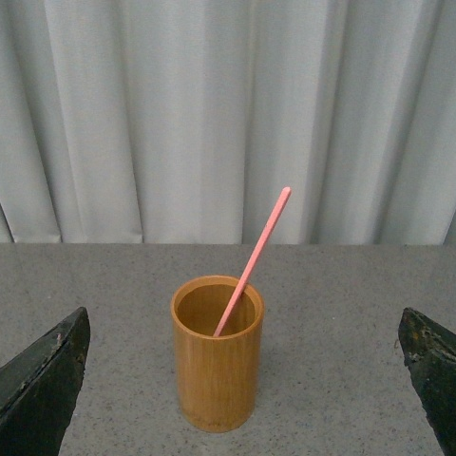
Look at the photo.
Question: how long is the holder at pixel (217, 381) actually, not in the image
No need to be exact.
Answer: 146 mm

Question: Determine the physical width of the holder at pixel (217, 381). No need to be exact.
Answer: 71 mm

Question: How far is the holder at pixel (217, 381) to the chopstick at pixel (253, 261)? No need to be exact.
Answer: 107 mm

